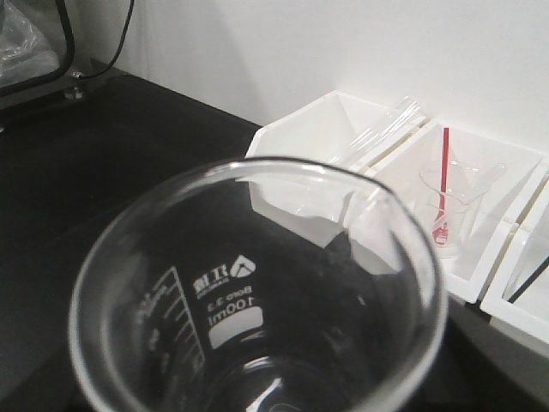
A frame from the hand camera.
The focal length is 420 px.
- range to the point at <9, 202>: 0.617m
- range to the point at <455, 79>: 0.551m
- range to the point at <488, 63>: 0.519m
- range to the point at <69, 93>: 0.909m
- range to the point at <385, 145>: 0.536m
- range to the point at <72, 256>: 0.528m
